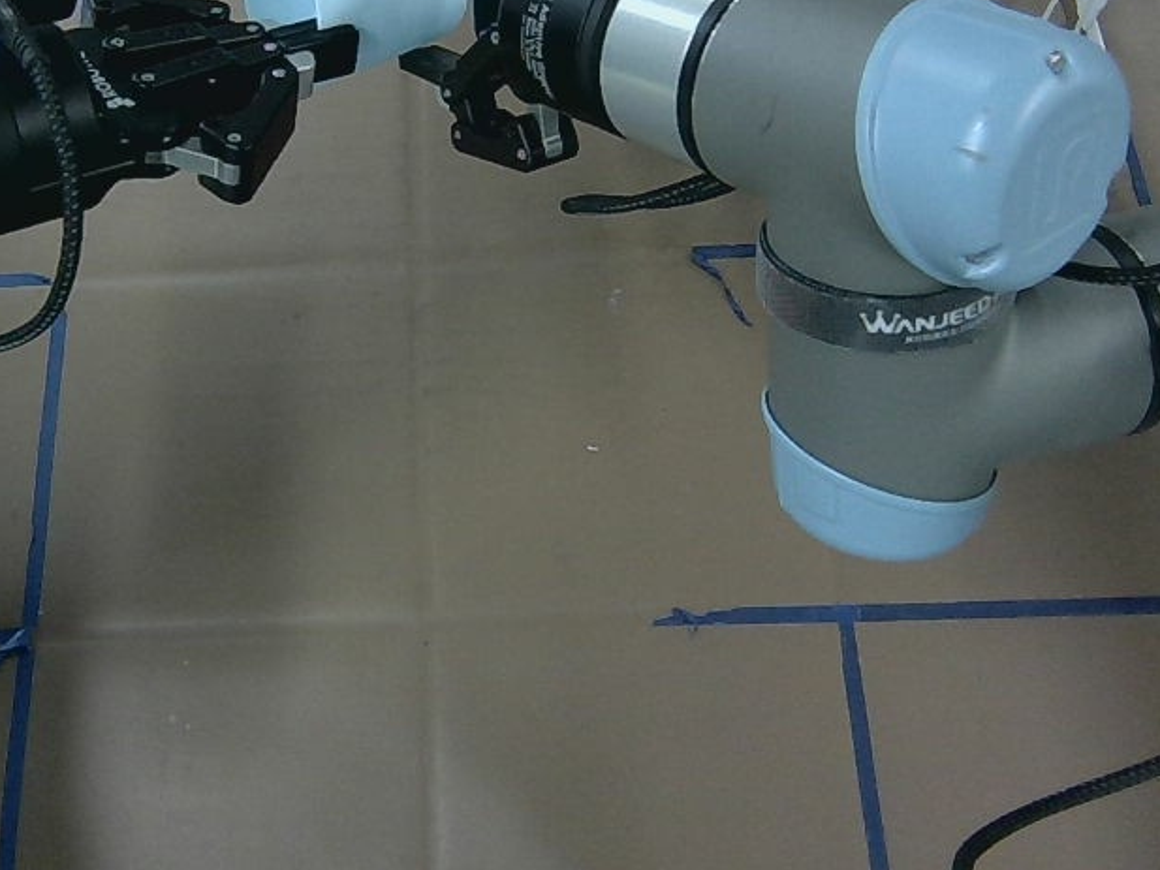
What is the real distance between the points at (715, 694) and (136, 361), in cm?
41.6
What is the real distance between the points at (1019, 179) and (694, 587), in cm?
48.8
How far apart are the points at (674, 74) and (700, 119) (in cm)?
1.7
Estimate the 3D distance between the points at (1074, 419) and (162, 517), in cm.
54.9
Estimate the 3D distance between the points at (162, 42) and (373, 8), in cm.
9.8
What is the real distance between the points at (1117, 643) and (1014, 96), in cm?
56.1
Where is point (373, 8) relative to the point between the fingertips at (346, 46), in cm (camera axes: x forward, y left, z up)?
0.1, -1.1, 1.6
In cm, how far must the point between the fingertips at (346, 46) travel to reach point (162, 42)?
8.5
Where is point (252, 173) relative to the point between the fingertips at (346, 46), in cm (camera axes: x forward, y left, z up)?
-6.7, 3.3, -6.0
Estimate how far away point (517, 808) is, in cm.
73.8
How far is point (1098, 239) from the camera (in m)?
0.43
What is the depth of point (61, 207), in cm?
48.0
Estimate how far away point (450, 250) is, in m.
0.89
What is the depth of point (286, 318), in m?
0.87
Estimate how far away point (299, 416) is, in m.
0.84
